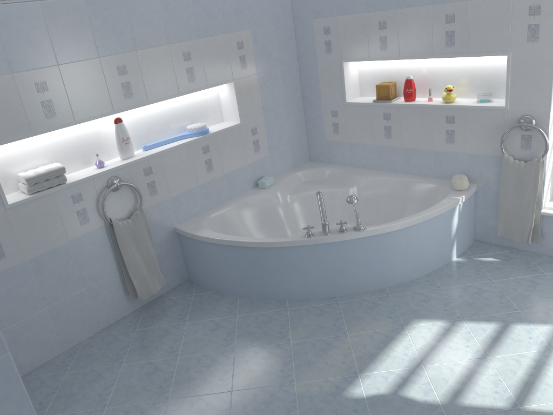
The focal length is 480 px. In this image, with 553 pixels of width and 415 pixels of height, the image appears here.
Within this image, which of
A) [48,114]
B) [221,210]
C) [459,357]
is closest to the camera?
[459,357]

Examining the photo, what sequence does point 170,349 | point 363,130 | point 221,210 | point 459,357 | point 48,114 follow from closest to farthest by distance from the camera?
point 459,357
point 48,114
point 170,349
point 221,210
point 363,130

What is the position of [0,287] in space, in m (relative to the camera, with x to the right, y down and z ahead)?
(-1.54, 0.45, 2.67)

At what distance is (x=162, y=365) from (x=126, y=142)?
1432 millimetres

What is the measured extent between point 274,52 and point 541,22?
191 centimetres

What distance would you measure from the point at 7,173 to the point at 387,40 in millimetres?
2663

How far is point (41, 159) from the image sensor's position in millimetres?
2895

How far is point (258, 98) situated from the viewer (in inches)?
151

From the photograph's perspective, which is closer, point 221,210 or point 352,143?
point 221,210

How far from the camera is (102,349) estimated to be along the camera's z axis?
297 cm

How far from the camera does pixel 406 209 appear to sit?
12.2 feet

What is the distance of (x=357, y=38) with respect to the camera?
363cm

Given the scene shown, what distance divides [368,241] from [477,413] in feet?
3.83

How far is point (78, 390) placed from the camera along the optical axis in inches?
105

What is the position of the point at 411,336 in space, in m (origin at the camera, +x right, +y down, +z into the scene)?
(0.76, 0.73, 2.69)

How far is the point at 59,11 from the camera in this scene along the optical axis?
104 inches

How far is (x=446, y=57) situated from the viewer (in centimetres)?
322

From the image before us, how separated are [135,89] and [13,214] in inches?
41.3

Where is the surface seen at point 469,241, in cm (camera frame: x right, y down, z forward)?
(140, 25, 348)

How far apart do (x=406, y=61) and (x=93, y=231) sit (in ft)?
8.39

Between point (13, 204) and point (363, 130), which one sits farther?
point (363, 130)

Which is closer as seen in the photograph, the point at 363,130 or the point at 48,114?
the point at 48,114

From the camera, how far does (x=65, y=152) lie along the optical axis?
2.99 m
